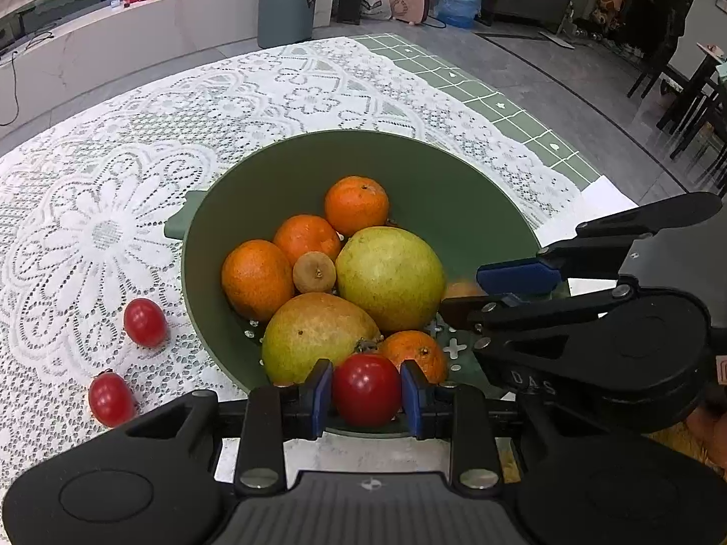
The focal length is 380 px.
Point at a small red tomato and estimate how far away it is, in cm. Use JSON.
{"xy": [367, 383], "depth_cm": 14.1}
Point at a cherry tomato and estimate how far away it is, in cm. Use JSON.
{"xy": [111, 399], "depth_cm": 17.3}
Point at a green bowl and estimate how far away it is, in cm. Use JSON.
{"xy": [442, 198], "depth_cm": 26.1}
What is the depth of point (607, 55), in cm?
284.5
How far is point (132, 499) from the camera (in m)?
0.05
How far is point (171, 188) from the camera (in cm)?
29.9
